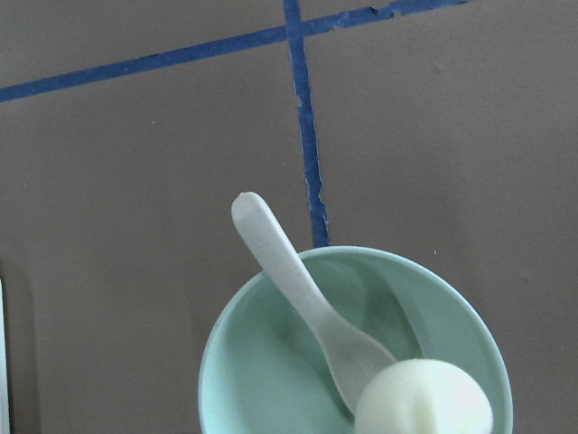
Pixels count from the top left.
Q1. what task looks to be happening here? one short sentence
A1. It looks like a pale, rounded item is being put into or taken out of a bowl that has a spoon in it.

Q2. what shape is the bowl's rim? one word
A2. Round

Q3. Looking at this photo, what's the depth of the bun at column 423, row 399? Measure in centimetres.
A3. 18.1

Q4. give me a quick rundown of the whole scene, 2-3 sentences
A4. A pale green bowl sits on a brownish-grey tiled surface with blue lines between the tiles. A white spoon rests in the bowl with its handle over the rim, and a smooth off-white rounded item is at the bowl's lower right. Part of a light-coloured object shows at the left edge.

